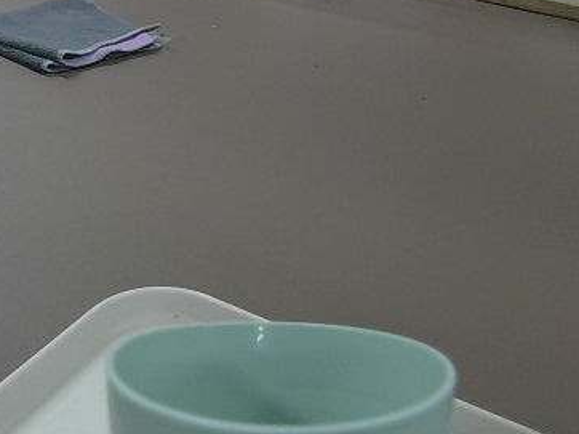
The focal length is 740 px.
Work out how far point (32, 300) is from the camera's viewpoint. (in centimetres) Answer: ~30.6 centimetres
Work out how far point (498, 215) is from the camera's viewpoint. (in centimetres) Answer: ~41.8 centimetres
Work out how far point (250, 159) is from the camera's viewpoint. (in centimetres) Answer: ~44.3 centimetres
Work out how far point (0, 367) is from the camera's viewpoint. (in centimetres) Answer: ~27.0 centimetres
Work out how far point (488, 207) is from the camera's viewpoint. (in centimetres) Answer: ~42.4 centimetres
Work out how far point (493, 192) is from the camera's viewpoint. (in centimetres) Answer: ~44.0 centimetres
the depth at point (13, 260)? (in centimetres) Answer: ~32.8 centimetres
